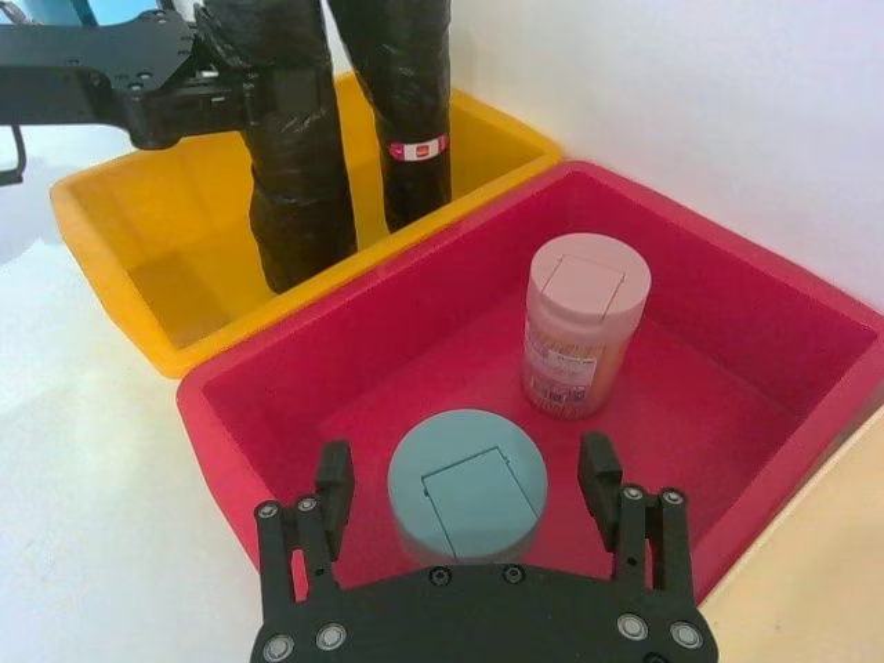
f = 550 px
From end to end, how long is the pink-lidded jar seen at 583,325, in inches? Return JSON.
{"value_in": 4}
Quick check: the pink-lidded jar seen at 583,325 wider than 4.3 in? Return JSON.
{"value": false}
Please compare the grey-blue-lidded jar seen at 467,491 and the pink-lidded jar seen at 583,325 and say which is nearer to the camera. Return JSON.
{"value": "grey-blue-lidded jar"}
